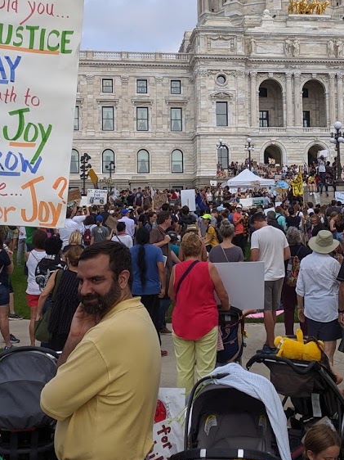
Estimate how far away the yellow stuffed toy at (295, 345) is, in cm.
520.3
